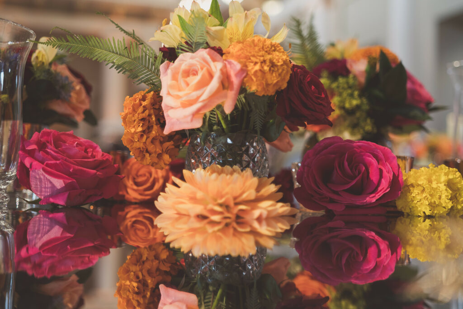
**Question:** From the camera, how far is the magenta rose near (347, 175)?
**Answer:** 52.3 centimeters.

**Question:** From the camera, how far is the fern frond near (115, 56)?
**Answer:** 52.9 centimeters.

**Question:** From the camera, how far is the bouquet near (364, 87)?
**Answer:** 76.3 centimeters.

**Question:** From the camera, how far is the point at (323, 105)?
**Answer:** 51.7 centimeters.

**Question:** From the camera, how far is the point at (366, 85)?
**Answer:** 76.0 centimeters.

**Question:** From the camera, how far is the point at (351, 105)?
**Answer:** 74.5 centimeters.

